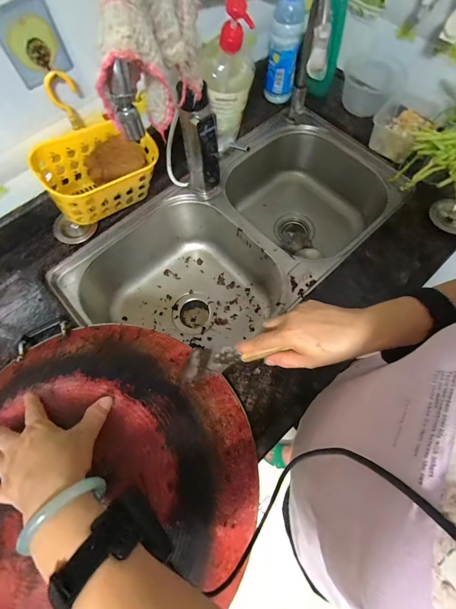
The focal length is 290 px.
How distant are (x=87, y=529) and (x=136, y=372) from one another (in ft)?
0.63

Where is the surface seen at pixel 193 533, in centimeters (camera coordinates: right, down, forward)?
(-4.0, 26.1, 33.1)

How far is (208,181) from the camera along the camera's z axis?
60.7cm

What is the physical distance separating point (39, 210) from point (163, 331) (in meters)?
0.36

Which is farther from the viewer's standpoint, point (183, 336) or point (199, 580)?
point (183, 336)

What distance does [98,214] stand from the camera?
1.807 ft

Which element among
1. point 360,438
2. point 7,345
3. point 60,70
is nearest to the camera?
point 360,438

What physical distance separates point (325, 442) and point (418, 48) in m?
0.92

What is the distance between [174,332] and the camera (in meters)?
0.73

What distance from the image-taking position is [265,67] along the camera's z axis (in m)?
0.68

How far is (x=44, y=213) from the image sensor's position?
1.842 ft

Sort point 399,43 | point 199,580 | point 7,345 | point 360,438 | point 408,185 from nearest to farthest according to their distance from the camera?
point 360,438 < point 199,580 < point 7,345 < point 408,185 < point 399,43

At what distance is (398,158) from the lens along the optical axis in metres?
0.66

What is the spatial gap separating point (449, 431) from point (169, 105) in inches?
15.97

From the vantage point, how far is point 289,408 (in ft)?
1.47

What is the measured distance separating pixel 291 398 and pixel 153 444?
0.22m

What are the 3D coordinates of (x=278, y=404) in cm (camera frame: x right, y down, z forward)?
(7.9, 15.6, 45.5)

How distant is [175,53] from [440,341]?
402 mm

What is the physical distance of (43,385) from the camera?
0.38m

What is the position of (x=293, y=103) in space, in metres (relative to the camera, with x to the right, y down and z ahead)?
(0.162, -0.497, 0.722)

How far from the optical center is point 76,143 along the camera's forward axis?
503 millimetres

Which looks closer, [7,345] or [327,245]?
[7,345]

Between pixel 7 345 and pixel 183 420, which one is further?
pixel 7 345
